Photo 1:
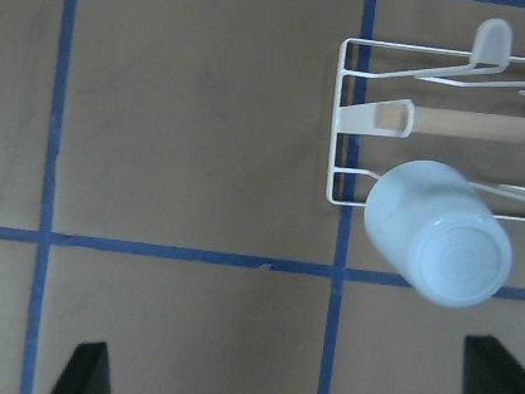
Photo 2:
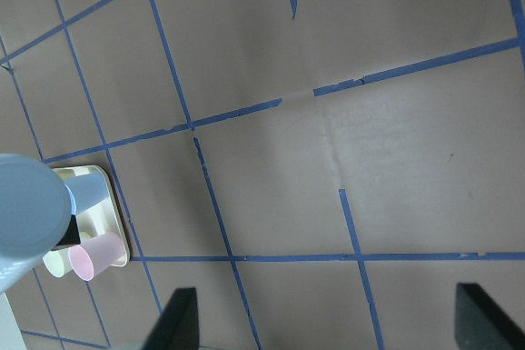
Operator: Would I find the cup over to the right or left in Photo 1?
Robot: right
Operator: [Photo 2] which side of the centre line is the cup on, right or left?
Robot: left
